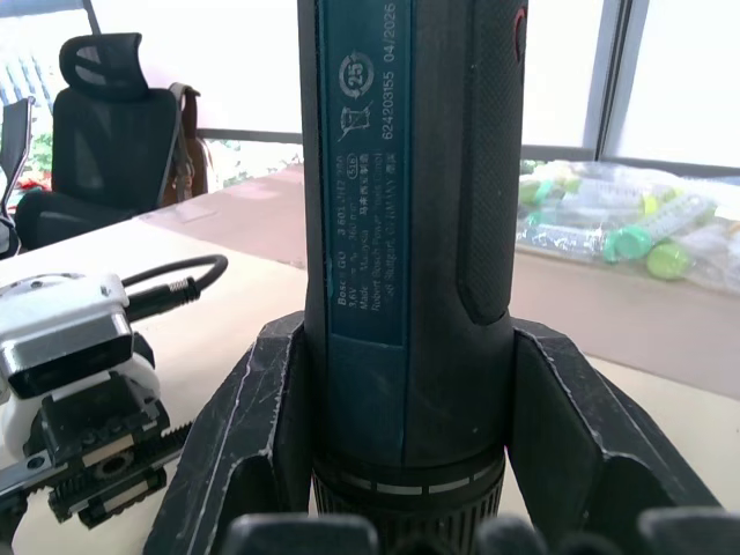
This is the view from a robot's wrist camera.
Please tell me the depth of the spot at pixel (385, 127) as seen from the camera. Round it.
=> 6 centimeters
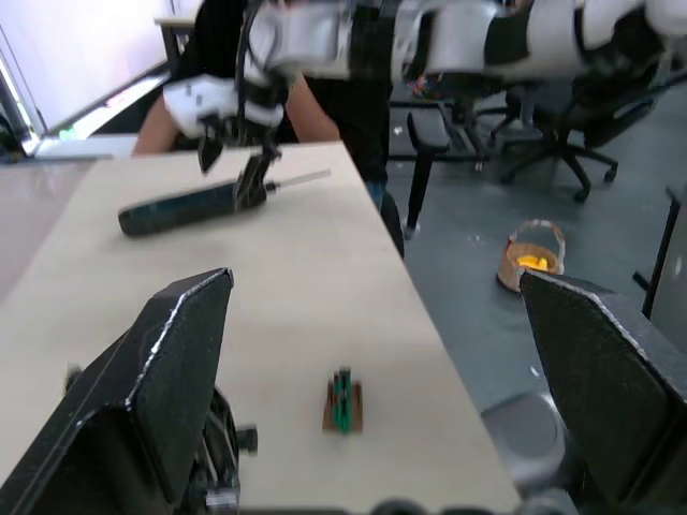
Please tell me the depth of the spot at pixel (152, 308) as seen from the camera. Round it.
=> 7 centimeters
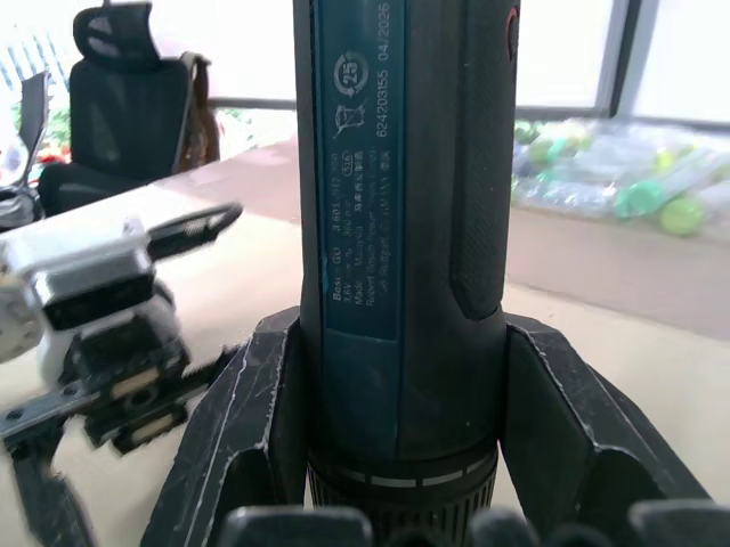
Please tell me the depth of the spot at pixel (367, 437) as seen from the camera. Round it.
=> 7 centimeters
